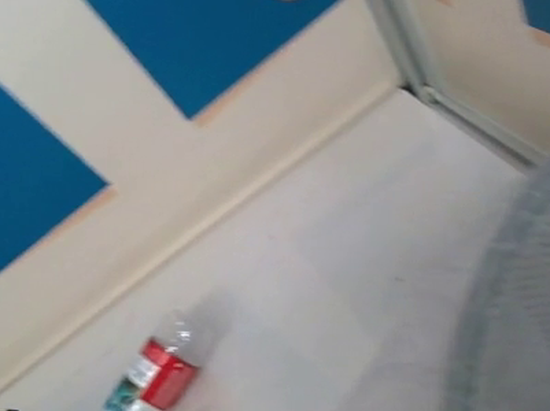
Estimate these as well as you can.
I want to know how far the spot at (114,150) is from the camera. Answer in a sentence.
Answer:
The camera is 647 millimeters from the spot at (114,150).
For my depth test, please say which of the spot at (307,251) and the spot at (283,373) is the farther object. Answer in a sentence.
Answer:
It's the spot at (307,251).
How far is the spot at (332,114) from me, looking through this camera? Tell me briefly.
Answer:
Maybe 724 millimeters.
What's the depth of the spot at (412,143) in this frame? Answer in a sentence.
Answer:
The depth is 621 millimeters.
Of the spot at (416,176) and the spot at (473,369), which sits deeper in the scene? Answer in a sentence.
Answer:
The spot at (416,176) is the more distant one.
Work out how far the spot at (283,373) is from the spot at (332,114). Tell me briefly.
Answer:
Straight line: 360 millimeters.
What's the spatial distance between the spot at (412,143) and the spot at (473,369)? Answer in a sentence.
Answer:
The distance is about 509 millimeters.
